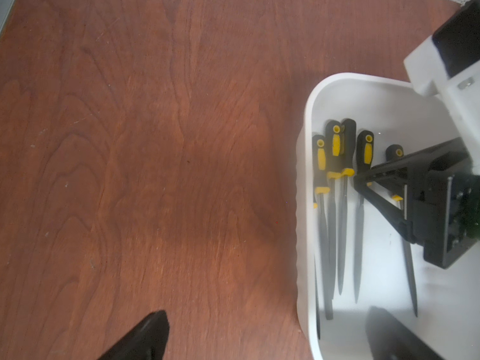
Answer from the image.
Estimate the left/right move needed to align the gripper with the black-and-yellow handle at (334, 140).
74 millimetres right
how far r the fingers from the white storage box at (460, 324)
218 millimetres
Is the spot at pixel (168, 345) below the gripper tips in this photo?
yes
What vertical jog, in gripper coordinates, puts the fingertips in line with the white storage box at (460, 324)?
108 millimetres down
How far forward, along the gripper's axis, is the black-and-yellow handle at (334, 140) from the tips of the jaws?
185 millimetres
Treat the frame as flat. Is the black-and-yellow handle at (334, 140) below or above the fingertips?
above
